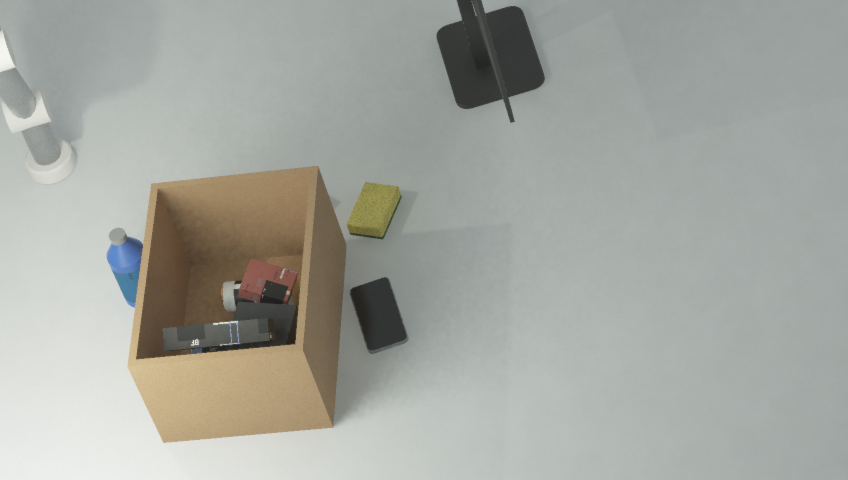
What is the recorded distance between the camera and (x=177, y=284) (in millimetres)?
5170

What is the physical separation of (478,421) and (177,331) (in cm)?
52.9

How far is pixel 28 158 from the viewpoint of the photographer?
548.1 centimetres

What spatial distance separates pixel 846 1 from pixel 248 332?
1.293 m

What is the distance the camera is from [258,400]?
16.152 feet

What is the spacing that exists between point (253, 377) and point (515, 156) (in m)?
0.714

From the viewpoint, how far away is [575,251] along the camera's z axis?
5110mm

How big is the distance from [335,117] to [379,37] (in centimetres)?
20.6

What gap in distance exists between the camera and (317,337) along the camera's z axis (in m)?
4.925

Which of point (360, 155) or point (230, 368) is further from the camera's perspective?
point (360, 155)

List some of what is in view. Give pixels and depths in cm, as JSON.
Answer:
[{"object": "sponge", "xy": [374, 210], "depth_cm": 522.7}, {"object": "monitor", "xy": [476, 61], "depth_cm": 540.5}]

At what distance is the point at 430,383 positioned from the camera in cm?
499.2

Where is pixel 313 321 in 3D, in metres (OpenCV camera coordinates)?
(-0.185, 0.136, 4.908)

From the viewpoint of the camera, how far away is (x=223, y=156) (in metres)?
5.429

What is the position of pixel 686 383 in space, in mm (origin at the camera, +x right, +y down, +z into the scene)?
(437, 239, 4880)

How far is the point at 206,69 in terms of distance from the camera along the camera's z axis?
5.583m

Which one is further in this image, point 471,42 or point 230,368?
point 471,42
